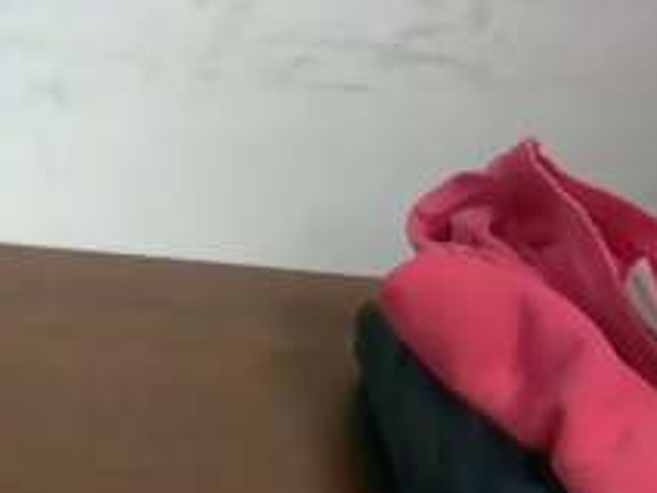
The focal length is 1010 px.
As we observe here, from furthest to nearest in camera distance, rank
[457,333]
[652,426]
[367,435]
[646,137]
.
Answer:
[646,137]
[367,435]
[457,333]
[652,426]

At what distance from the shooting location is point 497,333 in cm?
39.1

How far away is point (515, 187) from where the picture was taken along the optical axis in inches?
17.78

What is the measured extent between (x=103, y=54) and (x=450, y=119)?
202 mm

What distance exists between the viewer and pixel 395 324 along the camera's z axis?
16.92 inches

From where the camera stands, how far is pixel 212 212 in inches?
24.58

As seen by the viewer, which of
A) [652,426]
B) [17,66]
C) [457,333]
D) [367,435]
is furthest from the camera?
[17,66]

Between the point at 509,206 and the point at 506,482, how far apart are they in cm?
14.7

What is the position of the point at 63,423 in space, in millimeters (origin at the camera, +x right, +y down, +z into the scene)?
(-118, 79, 439)

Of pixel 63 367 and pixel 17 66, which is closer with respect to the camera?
pixel 63 367

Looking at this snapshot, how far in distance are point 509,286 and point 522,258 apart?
32 mm

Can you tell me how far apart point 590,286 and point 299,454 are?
0.139 m

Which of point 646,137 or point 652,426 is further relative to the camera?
point 646,137

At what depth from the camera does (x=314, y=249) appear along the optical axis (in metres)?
0.641

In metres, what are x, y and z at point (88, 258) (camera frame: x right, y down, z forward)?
(-0.147, 0.006, 0.611)

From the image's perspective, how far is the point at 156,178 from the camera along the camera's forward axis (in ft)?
2.007

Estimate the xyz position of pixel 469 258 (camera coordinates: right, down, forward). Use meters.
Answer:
(0.052, 0.006, 0.421)

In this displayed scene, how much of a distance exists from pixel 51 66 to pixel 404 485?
0.327 metres

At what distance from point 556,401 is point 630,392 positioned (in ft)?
0.073

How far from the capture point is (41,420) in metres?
0.438

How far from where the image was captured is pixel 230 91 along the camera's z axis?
1.959 feet

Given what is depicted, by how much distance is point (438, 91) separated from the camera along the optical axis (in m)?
0.614

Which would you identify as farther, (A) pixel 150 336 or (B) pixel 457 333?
(A) pixel 150 336
